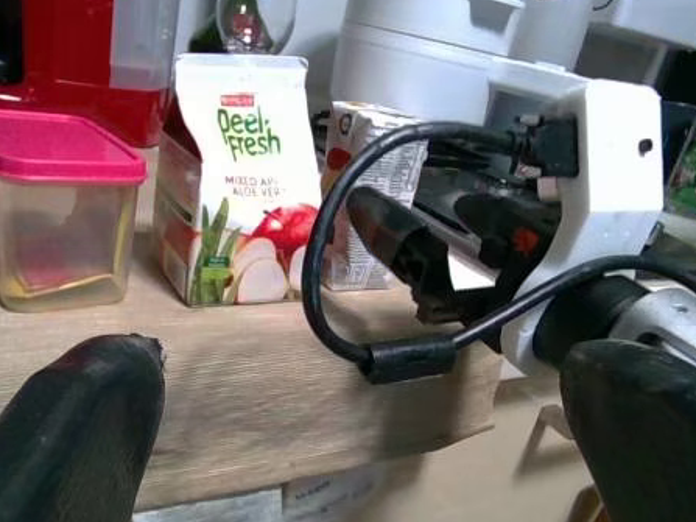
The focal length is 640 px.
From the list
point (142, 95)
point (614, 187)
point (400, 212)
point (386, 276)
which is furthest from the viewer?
point (142, 95)

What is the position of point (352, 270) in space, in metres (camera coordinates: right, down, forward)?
(0.003, 0.006, 0.339)

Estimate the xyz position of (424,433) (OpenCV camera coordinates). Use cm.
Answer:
(4.0, 9.0, 32.4)

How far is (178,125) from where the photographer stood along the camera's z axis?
0.908 ft

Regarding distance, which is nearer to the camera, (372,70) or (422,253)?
(422,253)

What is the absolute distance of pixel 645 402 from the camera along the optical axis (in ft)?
0.26

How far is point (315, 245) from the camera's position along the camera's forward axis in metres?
0.20

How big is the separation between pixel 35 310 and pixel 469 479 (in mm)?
314

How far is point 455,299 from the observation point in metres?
0.26

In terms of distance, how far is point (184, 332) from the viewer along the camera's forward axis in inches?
10.39

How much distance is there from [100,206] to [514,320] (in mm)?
168

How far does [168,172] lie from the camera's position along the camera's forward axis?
0.29 metres

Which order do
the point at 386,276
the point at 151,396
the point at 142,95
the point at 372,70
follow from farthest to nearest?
1. the point at 372,70
2. the point at 142,95
3. the point at 386,276
4. the point at 151,396

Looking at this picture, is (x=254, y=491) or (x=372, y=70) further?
(x=372, y=70)

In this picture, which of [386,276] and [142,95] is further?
[142,95]

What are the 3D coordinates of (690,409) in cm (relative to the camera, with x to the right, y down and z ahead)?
(3.9, 1.7, 7.2)

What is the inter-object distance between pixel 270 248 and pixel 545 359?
0.13m

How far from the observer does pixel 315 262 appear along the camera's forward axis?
0.664 ft

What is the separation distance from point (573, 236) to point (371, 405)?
0.419 feet

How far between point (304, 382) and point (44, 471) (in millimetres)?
219

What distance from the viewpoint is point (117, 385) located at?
0.08 metres

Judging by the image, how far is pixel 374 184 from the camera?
1.065 feet

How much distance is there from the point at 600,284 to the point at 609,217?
2.4 centimetres
